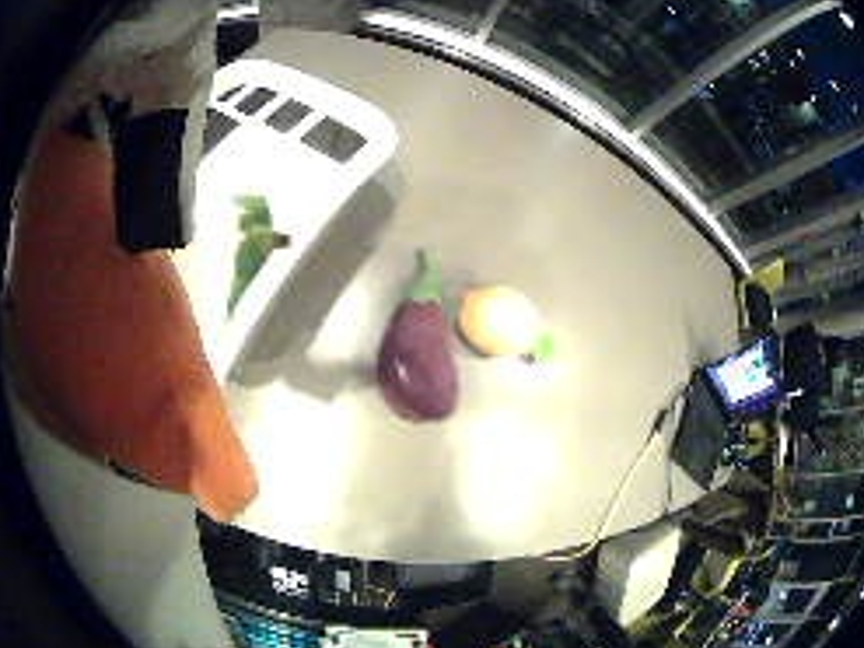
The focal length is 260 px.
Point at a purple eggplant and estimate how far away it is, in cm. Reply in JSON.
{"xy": [418, 383], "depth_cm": 24.8}
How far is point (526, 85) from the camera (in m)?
1.21
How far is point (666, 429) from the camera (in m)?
0.50
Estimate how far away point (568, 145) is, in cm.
55.7
